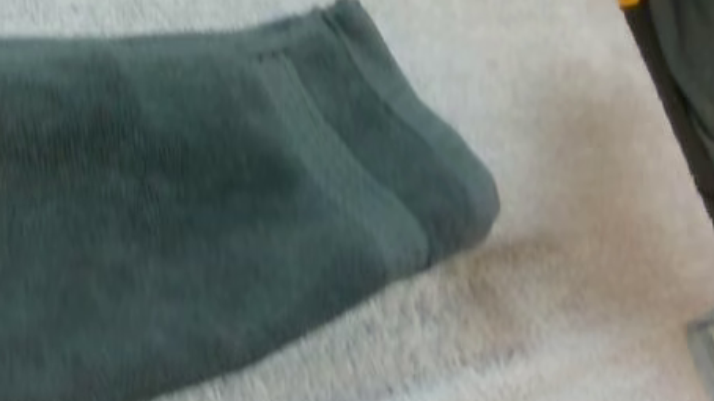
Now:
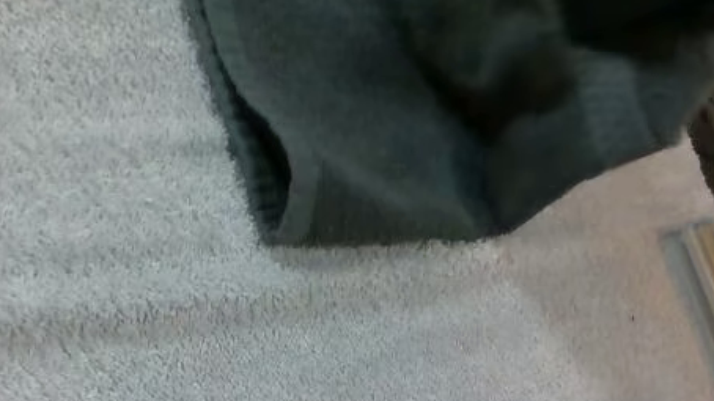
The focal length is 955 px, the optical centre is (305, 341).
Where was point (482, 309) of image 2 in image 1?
out of view
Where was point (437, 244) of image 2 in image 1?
[470, 369]
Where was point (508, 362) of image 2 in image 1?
out of view
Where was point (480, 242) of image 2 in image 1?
[512, 361]
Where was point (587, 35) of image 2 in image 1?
moved
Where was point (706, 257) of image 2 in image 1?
out of view
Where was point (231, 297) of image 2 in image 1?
out of view
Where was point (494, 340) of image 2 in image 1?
out of view
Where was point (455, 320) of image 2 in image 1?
out of view
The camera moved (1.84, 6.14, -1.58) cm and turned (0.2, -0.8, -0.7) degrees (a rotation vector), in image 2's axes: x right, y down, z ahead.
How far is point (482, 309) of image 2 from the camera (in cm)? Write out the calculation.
Match in image 1: out of view, so can't triangulate
Estimated depth ≈ 46.0 cm
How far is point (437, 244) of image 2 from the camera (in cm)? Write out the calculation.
Match in image 1: (470, 369)
Lens distortion: small
With the camera's turn undone = (470, 369) rotated by (-0.2, 0.8, 0.7) degrees = (483, 375)
Shift in y = 375 - 244 = 131 px
Pixels from centre = 375 - 341 = 34 px
Depth = (focal length * move down - pixels from centre * move ahead) / shift = (955 * 6.14 - 34 * (-1.58)) / 131 = (5863.7 - (-53.72)) / 131 = 5917.42 / 131 = 45.2 cm
